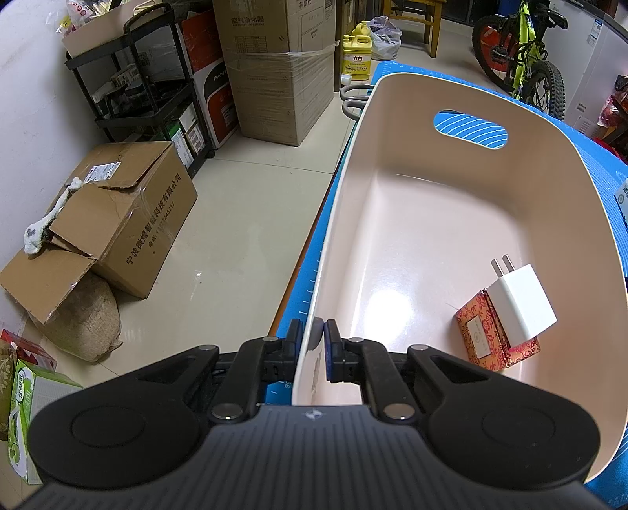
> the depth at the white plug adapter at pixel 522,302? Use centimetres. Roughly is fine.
15 cm
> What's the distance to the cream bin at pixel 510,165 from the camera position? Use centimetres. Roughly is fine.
25 cm
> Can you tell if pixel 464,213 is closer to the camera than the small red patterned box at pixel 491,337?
no
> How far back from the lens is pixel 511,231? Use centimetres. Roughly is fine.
27 cm
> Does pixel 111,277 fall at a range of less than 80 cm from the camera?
yes
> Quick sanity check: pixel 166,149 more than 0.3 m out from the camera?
yes
